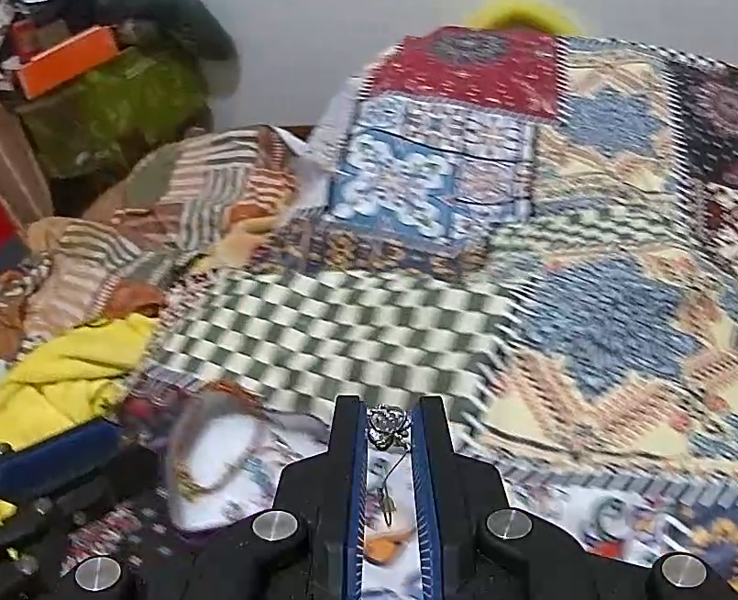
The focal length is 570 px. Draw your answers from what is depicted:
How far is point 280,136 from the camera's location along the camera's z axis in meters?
0.996

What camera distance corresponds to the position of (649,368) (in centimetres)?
30.0

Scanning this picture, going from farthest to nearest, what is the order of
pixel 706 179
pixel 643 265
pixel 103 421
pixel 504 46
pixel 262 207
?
pixel 262 207 → pixel 504 46 → pixel 706 179 → pixel 643 265 → pixel 103 421

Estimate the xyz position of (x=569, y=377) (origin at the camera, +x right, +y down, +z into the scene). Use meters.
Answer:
(0.113, 0.044, 0.305)

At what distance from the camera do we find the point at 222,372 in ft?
1.224

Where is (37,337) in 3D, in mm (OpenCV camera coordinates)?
(-486, 59, 729)

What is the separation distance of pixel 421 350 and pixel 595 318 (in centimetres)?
10.8

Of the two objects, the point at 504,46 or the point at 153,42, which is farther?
the point at 153,42

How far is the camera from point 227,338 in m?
0.391

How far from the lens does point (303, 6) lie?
4.717 feet

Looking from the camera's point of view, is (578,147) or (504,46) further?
(504,46)

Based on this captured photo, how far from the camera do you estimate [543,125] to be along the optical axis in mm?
620

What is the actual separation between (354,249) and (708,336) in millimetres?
331

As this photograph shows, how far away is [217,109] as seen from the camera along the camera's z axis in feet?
5.876

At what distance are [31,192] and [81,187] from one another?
0.593ft

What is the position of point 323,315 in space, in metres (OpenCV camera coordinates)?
(-0.032, 0.010, 0.392)

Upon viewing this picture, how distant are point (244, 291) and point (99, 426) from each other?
0.222 m

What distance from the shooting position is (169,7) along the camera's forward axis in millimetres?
1361

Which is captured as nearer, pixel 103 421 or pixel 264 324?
pixel 103 421

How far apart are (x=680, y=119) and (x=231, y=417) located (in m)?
0.573

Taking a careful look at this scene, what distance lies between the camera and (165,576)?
7.0 cm

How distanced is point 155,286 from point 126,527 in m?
0.568

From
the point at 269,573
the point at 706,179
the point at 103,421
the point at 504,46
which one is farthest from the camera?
the point at 504,46
